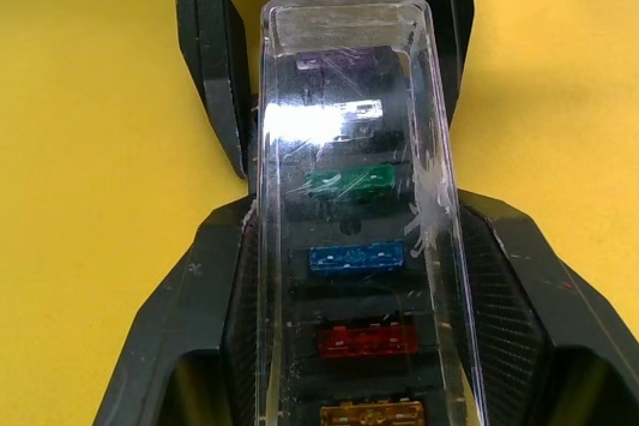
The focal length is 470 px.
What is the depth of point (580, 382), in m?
0.058
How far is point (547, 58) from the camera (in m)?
0.151
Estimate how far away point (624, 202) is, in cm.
13.3
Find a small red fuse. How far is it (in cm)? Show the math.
Position in the image: (393, 339)
Endpoints: (318, 342), (416, 338)
Apparent size = √((416 − 318)² + (342 − 338)²) = 98 px
True size ≈ 1.7 cm
Depth = focal length × true size / apparent size = 470 × 1.7 / 98 = 8.2 cm
